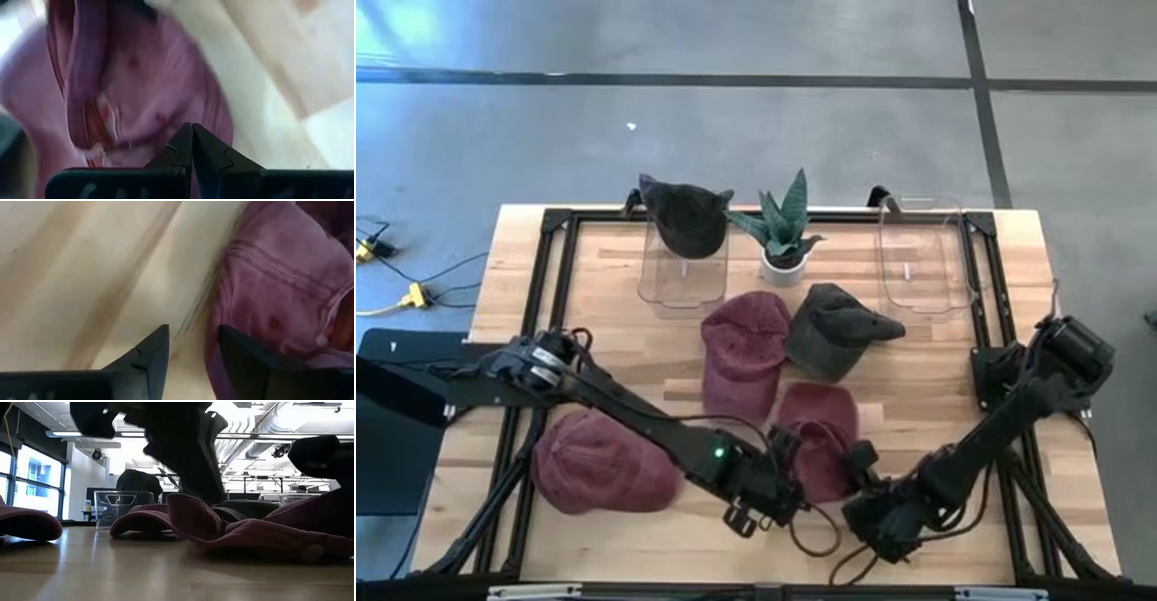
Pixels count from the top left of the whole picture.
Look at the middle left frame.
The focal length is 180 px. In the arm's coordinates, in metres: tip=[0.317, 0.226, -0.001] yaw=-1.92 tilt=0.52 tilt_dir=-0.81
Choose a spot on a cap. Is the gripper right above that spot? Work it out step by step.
Cap: pixel (277, 289)
Going straight down, the gripper lands at: (194, 330)
Error right in the picture ≈ 0.056 m
Error up in the picture ≈ 0.027 m
Picture right, in the arm's axes = (cos(yaw), sin(yaw)) = (cos(-1.92), sin(-1.92)) = (-0.342, -0.940)
Picture up, in the arm's axes = (-sin(yaw), cos(yaw)) = (0.940, -0.342)
Move = error right * picture right + error up * picture up = 0.056 * (-0.342, -0.940) + 0.027 * (0.940, -0.342) = (0.006, -0.062) m
Goal = tip + move = (0.317, 0.226) + (0.006, -0.062) = (0.323, 0.164) m
Length of the move = sqrt(0.006^2 + (-0.062)^2) = 0.062 m
Lined up (within 0.02 m)? 0.062 >= 0.02, so no
